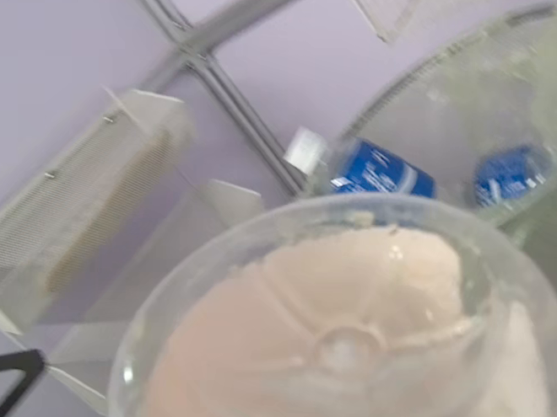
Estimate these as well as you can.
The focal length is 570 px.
Q1. Can you tell how far pixel (x=503, y=91) is from the camera?
A) 12.1 centimetres
B) 19.1 centimetres
C) 47.9 centimetres
D) 30.3 centimetres
A1. C

Q2. Guess how far pixel (x=473, y=114) is from the lens.
A) 110.6 centimetres
B) 50.8 centimetres
C) 240.7 centimetres
A2. B

Q3. Estimate depth: pixel (x=143, y=69).
A) 92.7 centimetres
B) 197.1 centimetres
A3. A

Q4. How far is pixel (x=110, y=130) from pixel (x=269, y=45)?
A) 26.5 centimetres
B) 14.7 centimetres
A4. A

Q5. Tell me how far into the scene pixel (x=27, y=165) sits, measured from the camera.
A) 56.7 centimetres
B) 81.1 centimetres
C) 166.1 centimetres
D) 116.1 centimetres
A5. B

Q6. What's the distance from my viewpoint to pixel (x=166, y=130)?
A) 76.9 centimetres
B) 178.7 centimetres
C) 117.2 centimetres
A6. A

